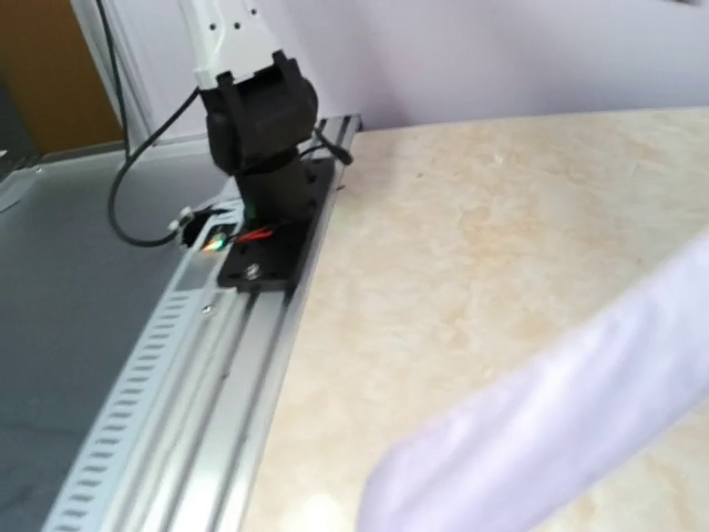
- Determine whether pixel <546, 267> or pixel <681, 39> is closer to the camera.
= pixel <546, 267>
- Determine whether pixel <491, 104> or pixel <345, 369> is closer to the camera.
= pixel <345, 369>
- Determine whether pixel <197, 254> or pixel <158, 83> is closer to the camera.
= pixel <197, 254>
